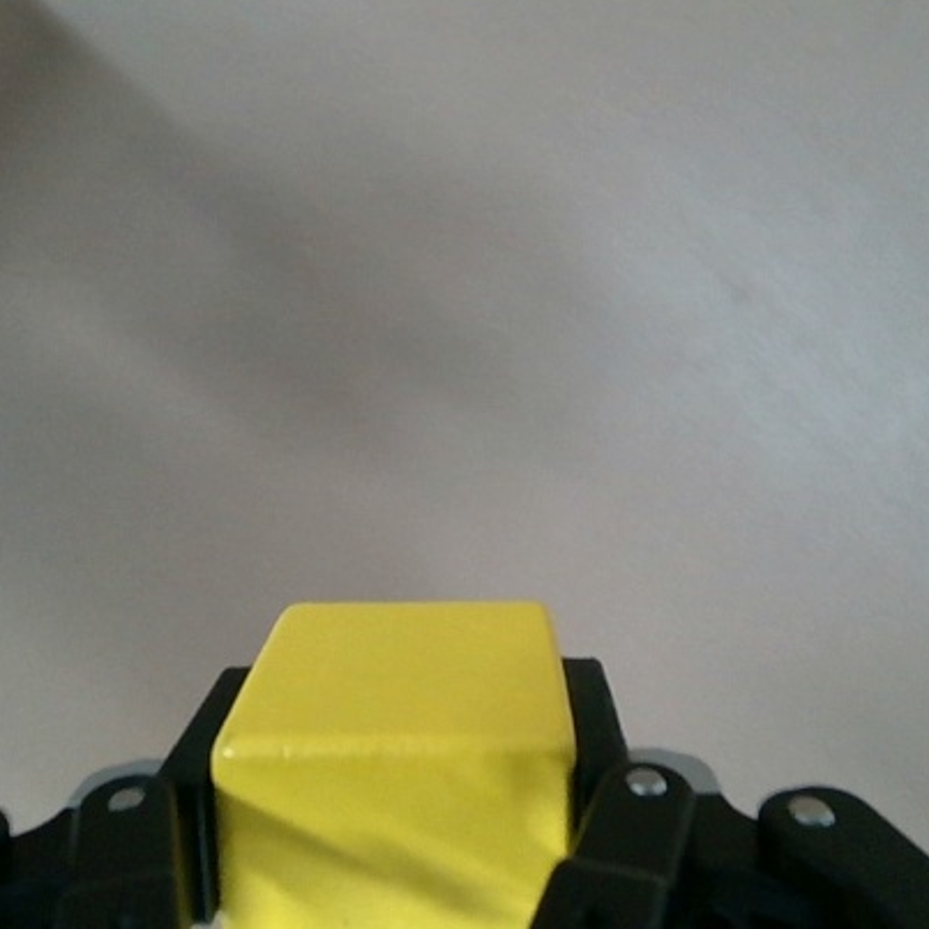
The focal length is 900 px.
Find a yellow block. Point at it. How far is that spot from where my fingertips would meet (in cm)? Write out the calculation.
Where the fingertips would meet: pixel (410, 704), depth ≈ 16.4 cm
Yellow block: pixel (393, 757), depth ≈ 12.1 cm
Ahead = object depth − fingertip depth = 12.1 − 16.4 = -4.3 cm
Right of the fingertips ≈ 0.1 cm
Down from the fingertips ≈ -0.8 cm
Total distance = √(ahead² + right² + down²) = √((-4.3)² + 0.1² + (-0.8)²) = 4.4 cm
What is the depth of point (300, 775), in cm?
12.1
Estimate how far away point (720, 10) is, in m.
0.355
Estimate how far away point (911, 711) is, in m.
0.395
